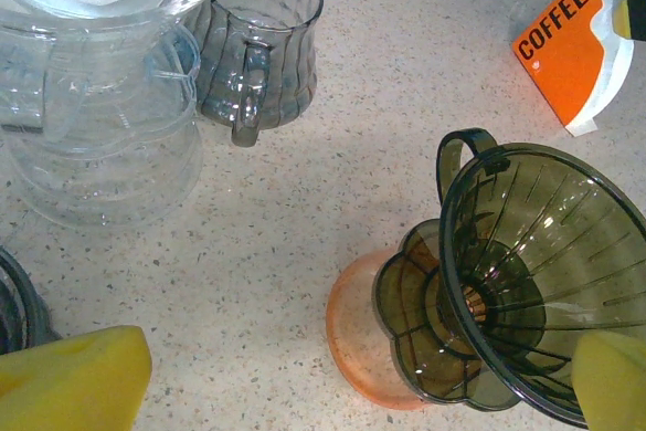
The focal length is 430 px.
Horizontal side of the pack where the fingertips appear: left
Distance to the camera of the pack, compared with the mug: farther.
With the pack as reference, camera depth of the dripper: closer.
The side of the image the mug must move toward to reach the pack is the right.
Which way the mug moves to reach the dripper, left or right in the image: right.
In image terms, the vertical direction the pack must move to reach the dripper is down.
